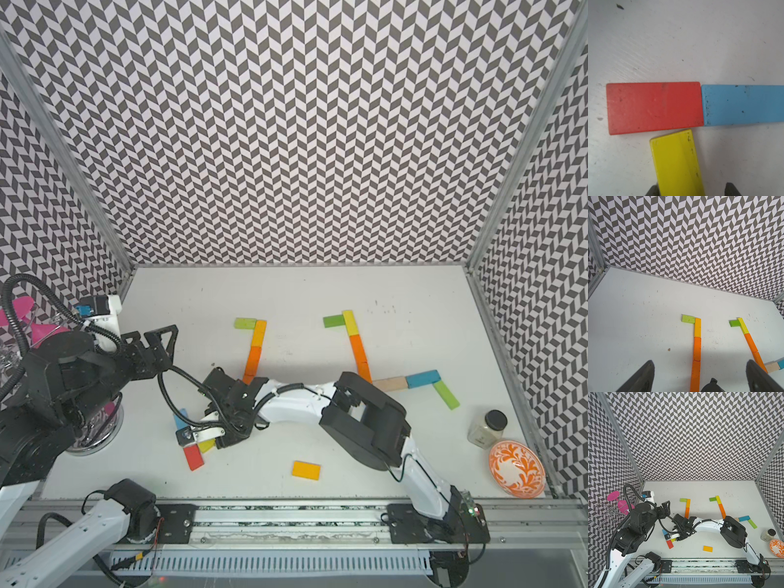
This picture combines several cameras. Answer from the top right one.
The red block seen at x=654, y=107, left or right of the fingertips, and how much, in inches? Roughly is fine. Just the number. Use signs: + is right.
-1
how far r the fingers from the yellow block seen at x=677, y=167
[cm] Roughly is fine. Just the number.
2
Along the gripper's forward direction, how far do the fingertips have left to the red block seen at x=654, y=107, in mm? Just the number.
17
